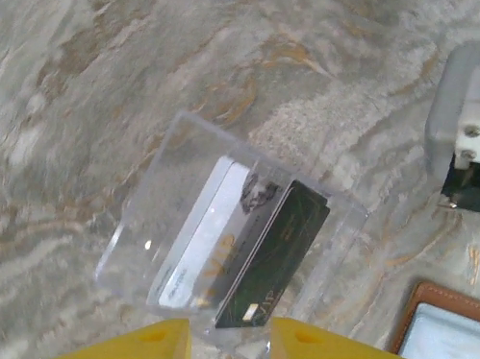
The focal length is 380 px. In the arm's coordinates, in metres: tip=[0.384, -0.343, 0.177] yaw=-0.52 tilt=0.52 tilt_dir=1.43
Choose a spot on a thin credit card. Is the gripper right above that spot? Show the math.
Thin credit card: at (269, 271)
Spot straight below the gripper: (274, 267)
Gap right in the image ≈ -0.003 m
Gap up in the image ≈ -0.003 m
Image right, in the arm's axes = (cos(yaw), sin(yaw)) = (cos(-0.52), sin(-0.52)) = (0.868, -0.497)
Image up, in the arm's axes = (-sin(yaw), cos(yaw)) = (0.497, 0.868)
Move = gap right × image right + gap up × image up = -0.003 × (0.868, -0.497) + (-0.003) × (0.497, 0.868) = (-0.004, -0.001) m
Goal = tip + move = (0.384, -0.343) + (-0.004, -0.001) = (0.380, -0.344) m
Distance to move = √((-0.004)² + (-0.001)²) = 0.004 m
Lined up (within 0.02 m)? 0.004 < 0.02, so yes
